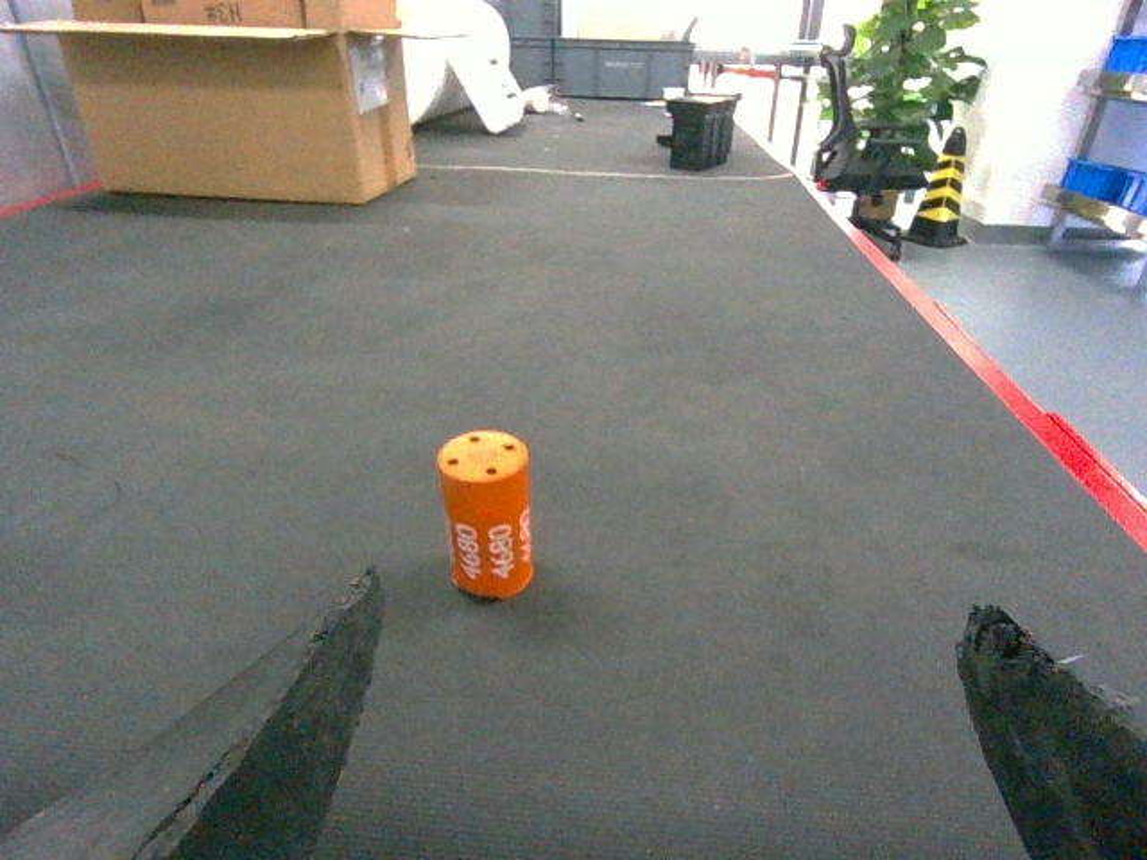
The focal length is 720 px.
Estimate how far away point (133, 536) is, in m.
0.43
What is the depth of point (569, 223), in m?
1.09
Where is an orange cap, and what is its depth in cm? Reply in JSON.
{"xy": [484, 464], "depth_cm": 35.4}
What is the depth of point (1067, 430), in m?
0.57
